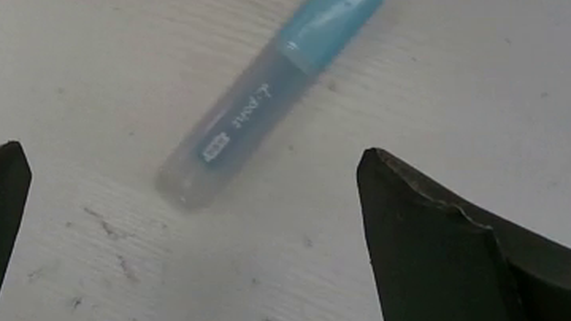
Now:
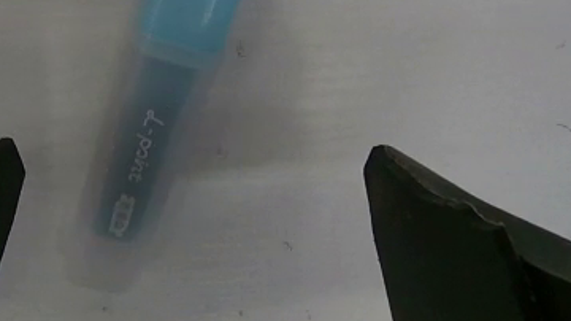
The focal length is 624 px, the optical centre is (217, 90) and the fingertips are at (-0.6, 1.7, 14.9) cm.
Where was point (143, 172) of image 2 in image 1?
[242, 123]
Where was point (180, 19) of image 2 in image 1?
[308, 36]
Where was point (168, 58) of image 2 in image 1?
[292, 58]
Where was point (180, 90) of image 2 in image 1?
[289, 82]
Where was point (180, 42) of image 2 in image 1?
[303, 53]
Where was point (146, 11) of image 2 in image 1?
[290, 28]
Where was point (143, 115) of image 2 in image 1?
[260, 85]
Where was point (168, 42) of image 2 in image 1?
[296, 46]
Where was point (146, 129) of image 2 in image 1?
[258, 95]
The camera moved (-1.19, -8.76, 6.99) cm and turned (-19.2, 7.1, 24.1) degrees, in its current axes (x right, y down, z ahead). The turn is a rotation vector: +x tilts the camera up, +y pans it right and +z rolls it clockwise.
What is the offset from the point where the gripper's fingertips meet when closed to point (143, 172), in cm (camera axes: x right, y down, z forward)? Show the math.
In image 1: (242, 123)
Lens distortion: small
Without the rotation = (242, 123) rotated by (19.2, -7.1, -24.1) degrees = (132, -82)
Parallax in y = -82 - 172 = -254 px
Pixels from centre = -82 - 90 = -172 px
Depth = (focal length * move down - pixels from centre * move ahead) / parallax = (624 * (-8.76) - (-172) * 6.99) / (-254) = (-5466.24 - (-1202.28)) / (-254) = -4263.96 / (-254) = 16.8 cm
Right of the camera = (x - centre x) * depth / focal length = (143 - 217) * 16.8 / 624 = -2.0 cm
Down from the camera = (y - centre y) * depth / focal length = (172 - 90) * 16.8 / 624 = 2.2 cm
From the fingertips = (right, down, depth) - fingertips = (-2.0, 2.2, 16.8) - (-0.6, 1.7, 14.9) = (-1.4, 0.5, 1.9) cm
Is that point where the fingertips would close? maybe
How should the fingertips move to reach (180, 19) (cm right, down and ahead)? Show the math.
In image 1: (308, 36)
Lens distortion: small
Without the rotation = (308, 36) rotated by (19.2, -7.1, -24.1) degrees = (158, -202)
Parallax in y = -202 - 19 = -221 px
Pixels from centre = -202 - 90 = -292 px
Depth = (focal length * move down - pixels from centre * move ahead) / parallax = (624 * (-8.76) - (-292) * 6.99) / (-221) = (-5466.24 - (-2041.08)) / (-221) = -3425.16 / (-221) = 15.5 cm
Right of the camera = (x - centre x) * depth / focal length = (180 - 217) * 15.5 / 624 = -0.9 cm
Down from the camera = (y - centre y) * depth / focal length = (19 - 90) * 15.5 / 624 = -1.8 cm
From the fingertips = (right, down, depth) - fingertips = (-0.9, -1.8, 15.5) - (-0.6, 1.7, 14.9) = (-0.3, -3.5, 0.6) cm
Is that point where the fingertips would close? no
